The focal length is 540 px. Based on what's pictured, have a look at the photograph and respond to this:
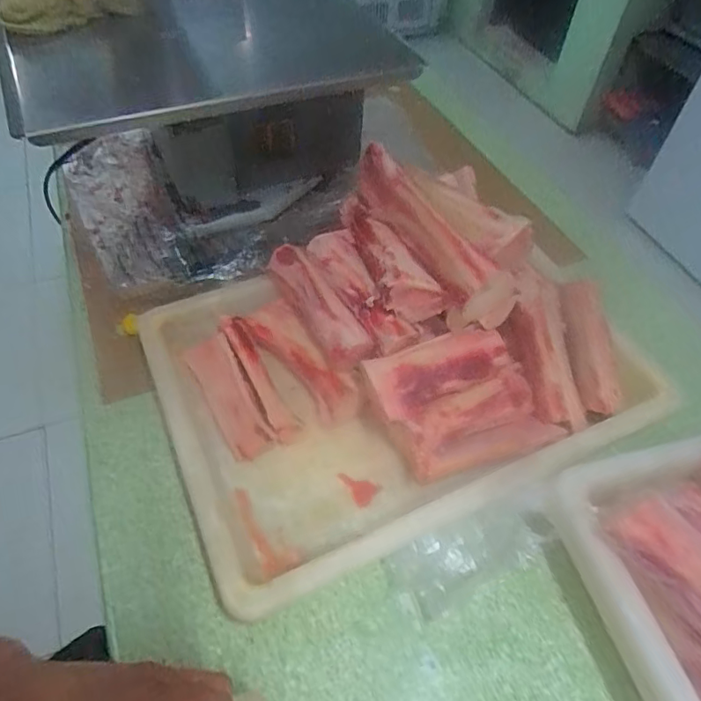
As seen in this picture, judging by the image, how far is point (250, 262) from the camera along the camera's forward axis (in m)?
0.854

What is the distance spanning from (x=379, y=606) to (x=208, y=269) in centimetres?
54.9

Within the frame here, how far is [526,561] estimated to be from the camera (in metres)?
0.604

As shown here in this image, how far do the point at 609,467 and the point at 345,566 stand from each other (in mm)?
312

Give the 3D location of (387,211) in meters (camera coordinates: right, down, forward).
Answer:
(0.049, -0.180, 0.697)

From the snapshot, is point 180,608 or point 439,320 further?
point 439,320

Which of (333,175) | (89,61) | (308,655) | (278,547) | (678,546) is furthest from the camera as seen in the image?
(333,175)

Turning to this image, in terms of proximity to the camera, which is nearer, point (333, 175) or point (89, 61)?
point (89, 61)

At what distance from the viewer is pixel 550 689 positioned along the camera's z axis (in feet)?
1.773

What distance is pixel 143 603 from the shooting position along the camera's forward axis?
0.585m

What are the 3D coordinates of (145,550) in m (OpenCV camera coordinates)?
(-0.233, 0.228, 0.610)

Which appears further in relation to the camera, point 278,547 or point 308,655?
point 278,547

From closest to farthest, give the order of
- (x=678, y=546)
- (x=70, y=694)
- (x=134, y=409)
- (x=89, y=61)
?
1. (x=70, y=694)
2. (x=678, y=546)
3. (x=134, y=409)
4. (x=89, y=61)

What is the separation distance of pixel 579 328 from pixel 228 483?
0.489m

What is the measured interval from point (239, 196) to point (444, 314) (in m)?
0.468

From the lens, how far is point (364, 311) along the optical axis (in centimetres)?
68.0

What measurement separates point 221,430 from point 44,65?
59.8 cm

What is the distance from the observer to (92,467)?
67.2 cm

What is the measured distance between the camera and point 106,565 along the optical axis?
0.600 meters

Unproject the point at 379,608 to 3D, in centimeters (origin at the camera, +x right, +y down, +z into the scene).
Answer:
(3.1, 27.9, 57.8)

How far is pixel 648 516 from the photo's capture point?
499 mm

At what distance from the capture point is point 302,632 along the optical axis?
0.562 meters

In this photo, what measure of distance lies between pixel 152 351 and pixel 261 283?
18.0cm
